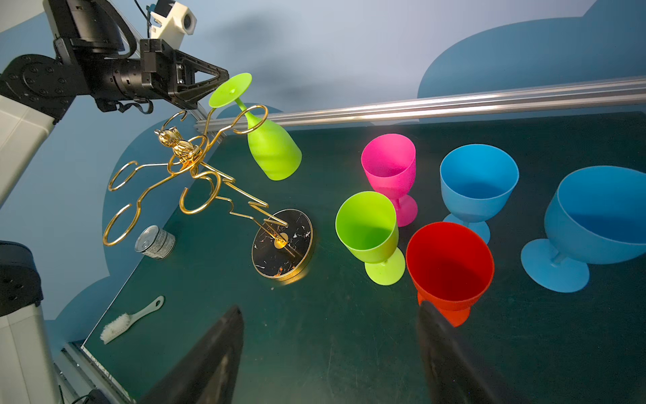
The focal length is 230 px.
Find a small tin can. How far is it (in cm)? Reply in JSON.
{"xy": [155, 241], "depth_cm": 62.9}
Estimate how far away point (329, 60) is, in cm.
55.0
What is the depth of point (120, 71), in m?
0.333
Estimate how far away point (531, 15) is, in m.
0.375
